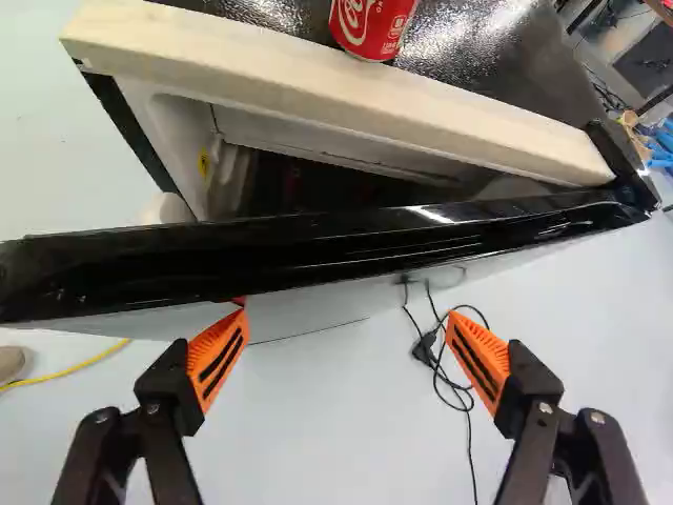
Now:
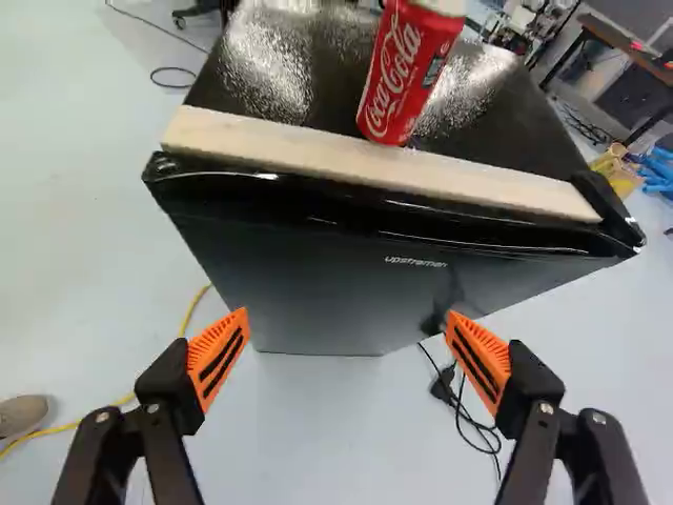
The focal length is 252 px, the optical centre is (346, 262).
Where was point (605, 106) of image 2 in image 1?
[623, 70]
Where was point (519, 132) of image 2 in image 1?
[535, 65]
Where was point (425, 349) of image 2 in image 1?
[409, 312]
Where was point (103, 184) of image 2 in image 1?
[69, 124]
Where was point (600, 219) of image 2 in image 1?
[613, 176]
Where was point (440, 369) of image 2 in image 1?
[422, 333]
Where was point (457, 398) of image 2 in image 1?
[437, 360]
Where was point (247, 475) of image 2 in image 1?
[229, 423]
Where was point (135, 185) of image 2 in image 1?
[103, 126]
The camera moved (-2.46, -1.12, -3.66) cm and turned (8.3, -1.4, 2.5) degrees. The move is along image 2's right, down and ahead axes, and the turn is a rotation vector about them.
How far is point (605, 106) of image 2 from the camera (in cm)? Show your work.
Match in image 1: (623, 70)
Lens distortion: too large to triangulate
Depth ≈ 230.1 cm
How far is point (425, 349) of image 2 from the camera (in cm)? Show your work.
Match in image 1: (409, 312)
Lens distortion: small
Without the rotation = (409, 312) rotated by (-8.3, 1.4, -2.5) degrees = (421, 349)
Disparity in x = 421 − 425 = -4 px, too small to triangulate
Depth ≈ 100.5 cm
